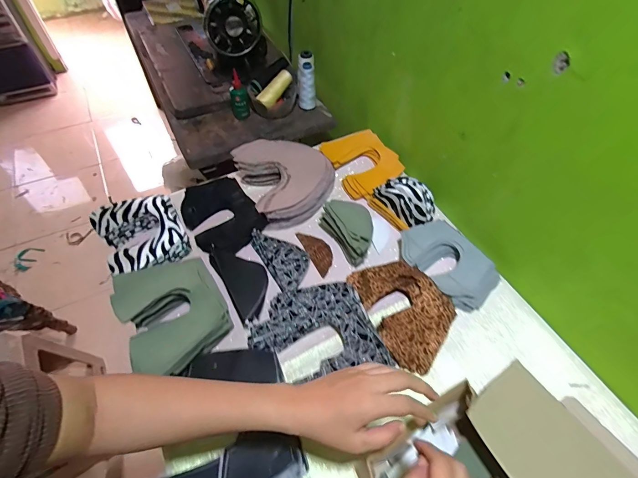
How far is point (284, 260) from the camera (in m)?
0.626
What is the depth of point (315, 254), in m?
0.660
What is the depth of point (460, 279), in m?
0.611
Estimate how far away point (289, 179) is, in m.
0.689
